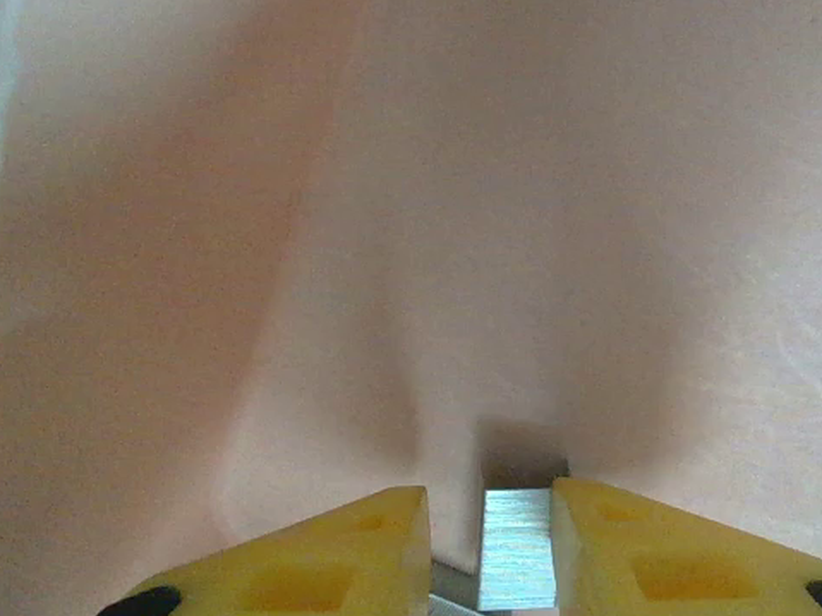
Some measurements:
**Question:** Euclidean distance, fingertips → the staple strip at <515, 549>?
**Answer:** 1.0 centimeters

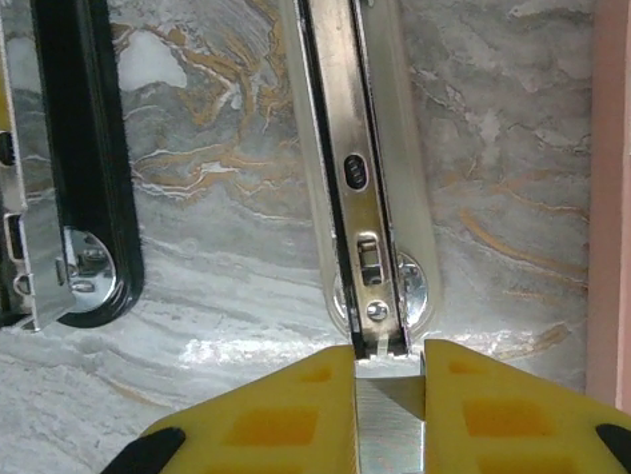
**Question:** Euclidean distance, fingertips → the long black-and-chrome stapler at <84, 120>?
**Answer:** 12.0 centimeters

